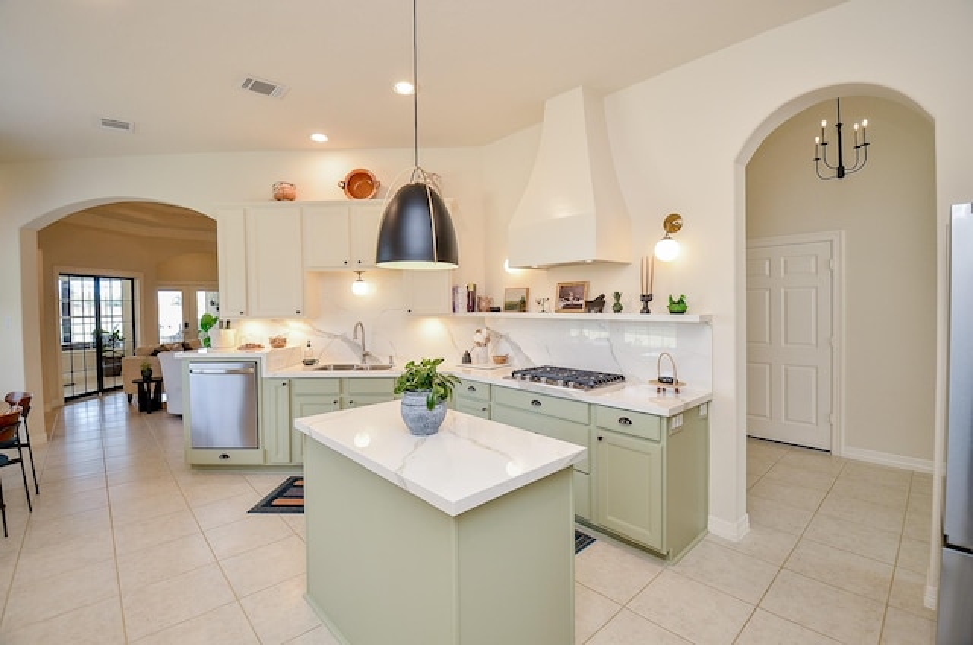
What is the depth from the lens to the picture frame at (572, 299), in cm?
367.9
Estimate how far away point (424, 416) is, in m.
1.989
